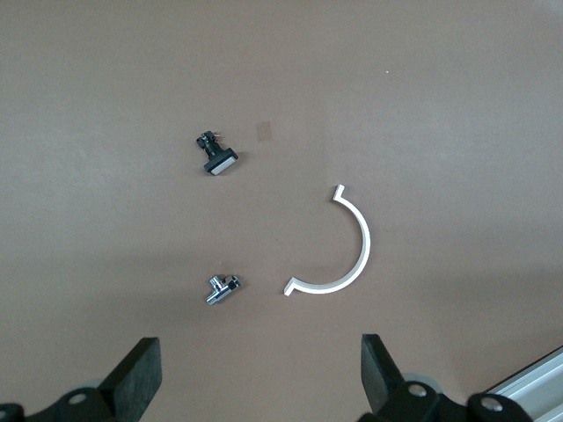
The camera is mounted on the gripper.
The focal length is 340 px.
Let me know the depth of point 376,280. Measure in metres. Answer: 0.55
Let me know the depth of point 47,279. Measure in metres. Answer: 0.56
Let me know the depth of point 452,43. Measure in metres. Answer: 0.53
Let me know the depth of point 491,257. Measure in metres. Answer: 0.55
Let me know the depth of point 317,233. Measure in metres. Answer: 0.55
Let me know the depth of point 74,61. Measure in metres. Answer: 0.54
